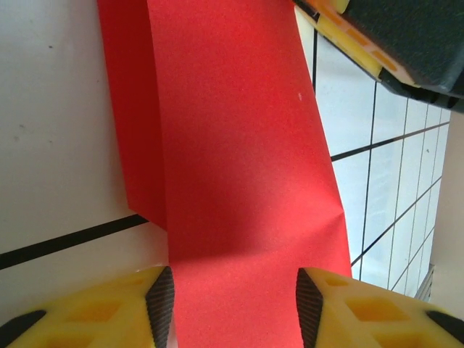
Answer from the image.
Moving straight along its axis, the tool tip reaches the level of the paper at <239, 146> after 43 mm.
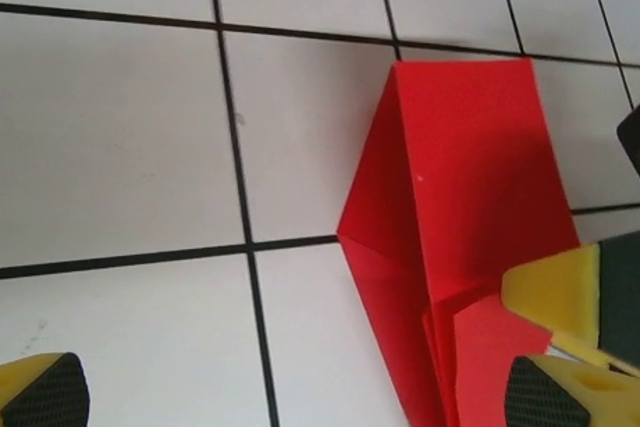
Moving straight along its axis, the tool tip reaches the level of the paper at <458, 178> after 141 mm.
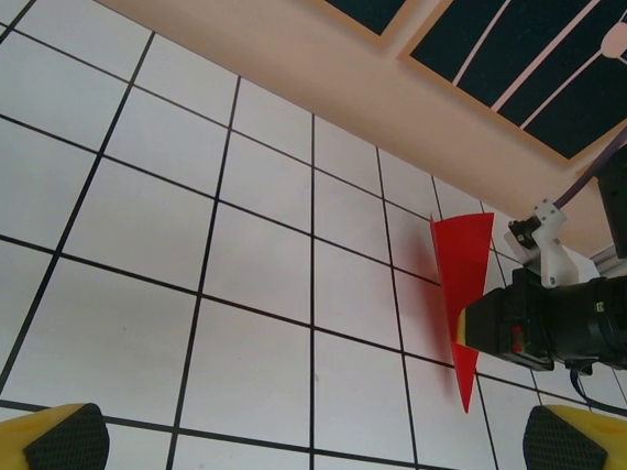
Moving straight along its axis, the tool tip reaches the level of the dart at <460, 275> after 329 mm.
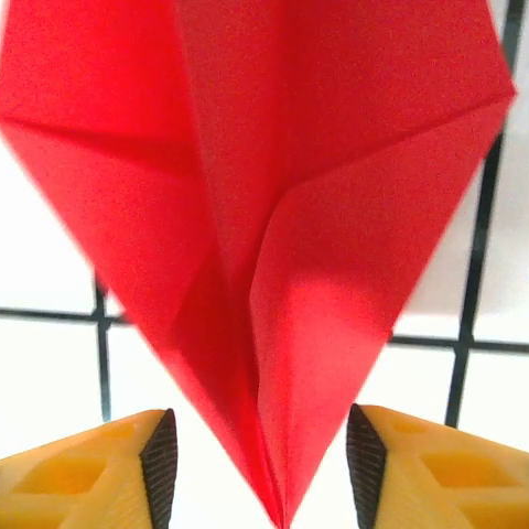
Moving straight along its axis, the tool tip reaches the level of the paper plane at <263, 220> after 23 mm.
